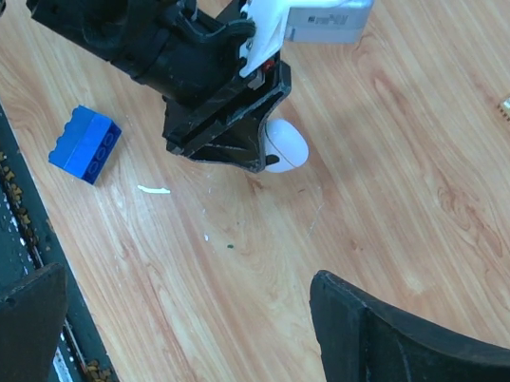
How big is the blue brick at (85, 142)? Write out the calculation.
True size ≈ 6.4 cm
Opposite edges: (69, 173), (101, 114)
Size in pixels = √((101 - 69)² + (173 - 114)²) = 67 px
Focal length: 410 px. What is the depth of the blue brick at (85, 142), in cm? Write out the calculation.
Depth = focal length · true size / size in pixels = 410 · 6.4 / 67 = 39.2 cm
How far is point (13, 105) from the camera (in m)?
0.435
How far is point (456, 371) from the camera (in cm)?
6.1
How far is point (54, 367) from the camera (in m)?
0.405
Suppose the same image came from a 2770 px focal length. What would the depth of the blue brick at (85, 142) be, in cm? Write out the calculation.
Depth = focal length · true size / size in pixels = 2770 · 6.4 / 67 = 264.6 cm
